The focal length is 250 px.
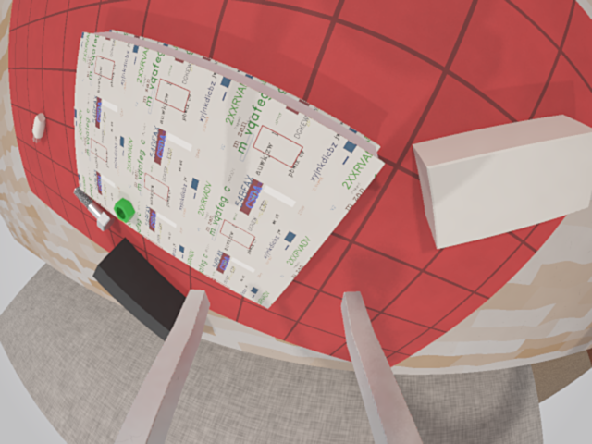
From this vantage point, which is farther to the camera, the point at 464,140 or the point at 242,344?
the point at 242,344

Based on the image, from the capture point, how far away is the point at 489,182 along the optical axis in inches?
3.34

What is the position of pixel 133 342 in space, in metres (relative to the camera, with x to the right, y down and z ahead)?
(-0.460, 0.342, 0.537)

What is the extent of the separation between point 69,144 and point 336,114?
10.59 inches

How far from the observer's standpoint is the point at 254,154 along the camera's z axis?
0.114 meters

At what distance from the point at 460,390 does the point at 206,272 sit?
1.974 feet

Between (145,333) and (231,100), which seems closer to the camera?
(231,100)

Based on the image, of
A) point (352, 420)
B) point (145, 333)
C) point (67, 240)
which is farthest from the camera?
point (145, 333)

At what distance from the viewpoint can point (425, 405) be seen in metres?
0.380

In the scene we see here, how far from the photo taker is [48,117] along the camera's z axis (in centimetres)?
16.1

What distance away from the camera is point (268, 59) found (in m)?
0.109

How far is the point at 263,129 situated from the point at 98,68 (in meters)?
0.122

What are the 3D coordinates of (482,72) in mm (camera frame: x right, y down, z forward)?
(94, -75, 83)

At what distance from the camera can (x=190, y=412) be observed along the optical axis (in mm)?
399

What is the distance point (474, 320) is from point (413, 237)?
0.138 metres

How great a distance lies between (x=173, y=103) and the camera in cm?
10.6

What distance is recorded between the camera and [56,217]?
0.281 meters
